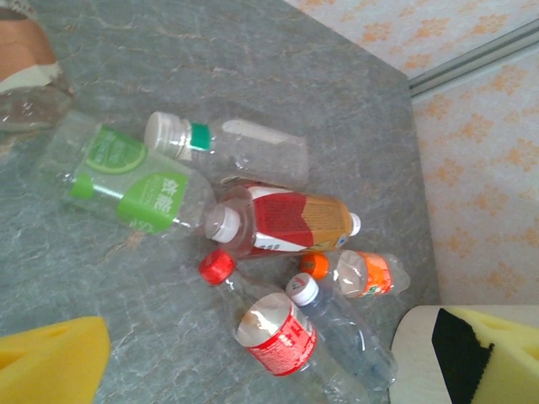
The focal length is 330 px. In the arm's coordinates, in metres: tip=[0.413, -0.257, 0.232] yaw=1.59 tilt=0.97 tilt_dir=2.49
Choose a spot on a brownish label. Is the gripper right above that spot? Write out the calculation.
Brownish label: at (25, 50)
Spot straight below the gripper: (84, 302)
Offset right in the picture ≈ -0.065 m
Offset up in the picture ≈ 0.151 m
Picture right, in the arm's axes = (cos(yaw), sin(yaw)) = (cos(1.59), sin(1.59)) = (-0.019, 1.000)
Picture up, in the arm's axes = (-sin(yaw), cos(yaw)) = (-1.000, -0.019)
Move = offset right * picture right + offset up * picture up = -0.065 * (-0.019, 1.000) + 0.151 * (-1.000, -0.019) = (-0.150, -0.068) m
Goal = tip + move = (0.413, -0.257) + (-0.150, -0.068) = (0.263, -0.325) m
Length of the move = sqrt((-0.150)^2 + (-0.068)^2) = 0.165 m
Lined up (within 0.02 m)? 0.165 >= 0.02, so no
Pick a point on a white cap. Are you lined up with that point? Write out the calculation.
White cap: at (224, 225)
Spot straight below the gripper: (84, 302)
Offset right in the picture ≈ 0.095 m
Offset up in the picture ≈ 0.064 m
Picture right, in the arm's axes = (cos(yaw), sin(yaw)) = (cos(1.59), sin(1.59)) = (-0.019, 1.000)
Picture up, in the arm's axes = (-sin(yaw), cos(yaw)) = (-1.000, -0.019)
Move = offset right * picture right + offset up * picture up = 0.095 * (-0.019, 1.000) + 0.064 * (-1.000, -0.019) = (-0.066, 0.094) m
Goal = tip + move = (0.413, -0.257) + (-0.066, 0.094) = (0.347, -0.163) m
Length of the move = sqrt((-0.066)^2 + 0.094^2) = 0.115 m
Lined up (within 0.02 m)? 0.115 >= 0.02, so no
